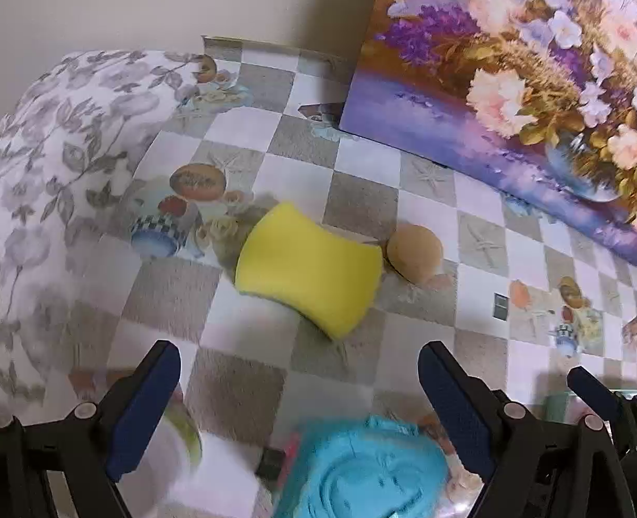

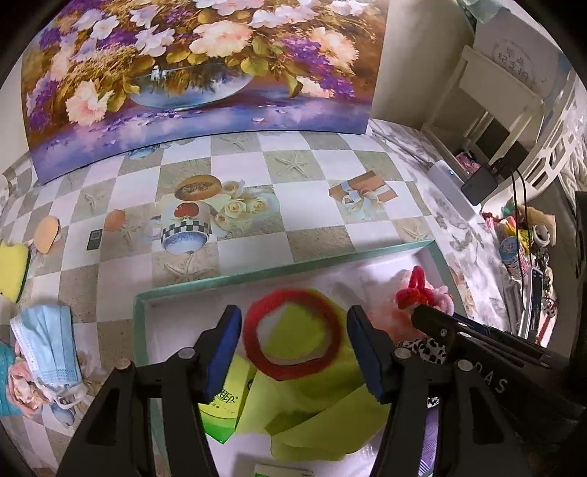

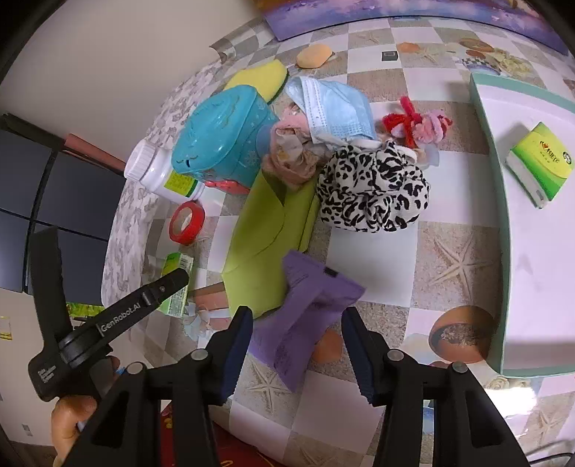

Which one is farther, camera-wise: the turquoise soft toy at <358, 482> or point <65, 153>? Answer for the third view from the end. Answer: Point <65, 153>, it's more distant.
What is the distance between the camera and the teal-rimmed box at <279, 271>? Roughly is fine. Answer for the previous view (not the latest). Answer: Maybe 17 cm.
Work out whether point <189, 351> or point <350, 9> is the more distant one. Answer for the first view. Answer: I'd go with point <350, 9>.
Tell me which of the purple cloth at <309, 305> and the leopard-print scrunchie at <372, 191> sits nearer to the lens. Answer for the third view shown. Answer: The leopard-print scrunchie, it seems.
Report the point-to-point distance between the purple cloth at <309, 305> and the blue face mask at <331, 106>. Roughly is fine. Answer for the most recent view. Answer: That's roughly 15 cm.
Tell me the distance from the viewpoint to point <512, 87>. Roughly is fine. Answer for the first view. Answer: It's roughly 24 cm from the lens.
